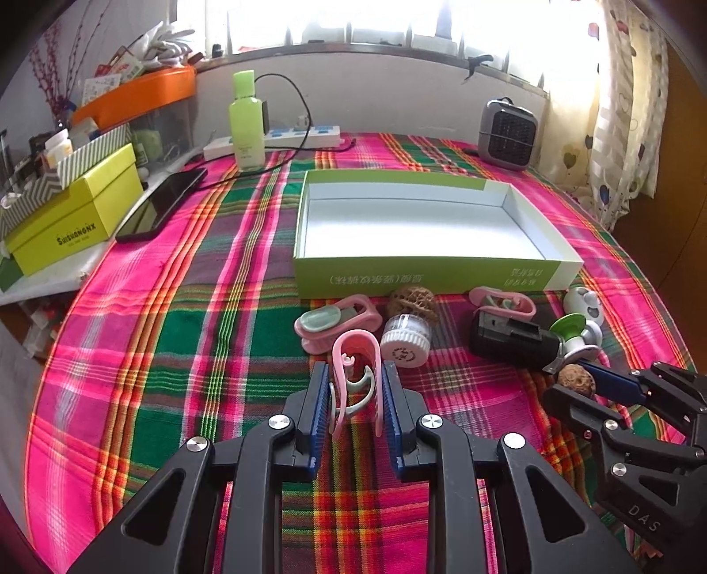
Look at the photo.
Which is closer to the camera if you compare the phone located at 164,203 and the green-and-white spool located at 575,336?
It's the green-and-white spool.
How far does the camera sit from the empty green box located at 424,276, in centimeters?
17.2 centimeters, roughly.
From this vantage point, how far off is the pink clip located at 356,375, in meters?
I'd say 0.124 meters.
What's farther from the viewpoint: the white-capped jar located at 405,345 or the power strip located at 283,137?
The power strip is more distant.
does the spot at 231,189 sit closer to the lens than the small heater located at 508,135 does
Yes.
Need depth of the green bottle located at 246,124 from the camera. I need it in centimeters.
29.6 centimeters.
